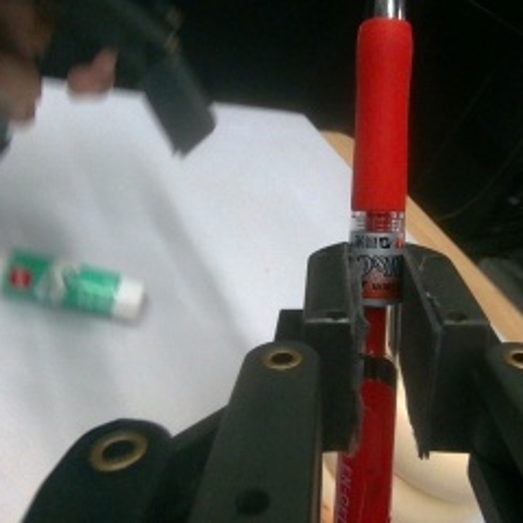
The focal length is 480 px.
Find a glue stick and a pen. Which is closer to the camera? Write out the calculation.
Glue stick: at (25, 275), depth ≈ 25.1 cm
Pen: at (384, 33), depth ≈ 9.9 cm
Comparison: 9.9 < 25.1
Closer: pen
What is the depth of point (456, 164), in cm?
154.9
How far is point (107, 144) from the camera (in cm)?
40.2
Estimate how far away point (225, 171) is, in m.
0.449
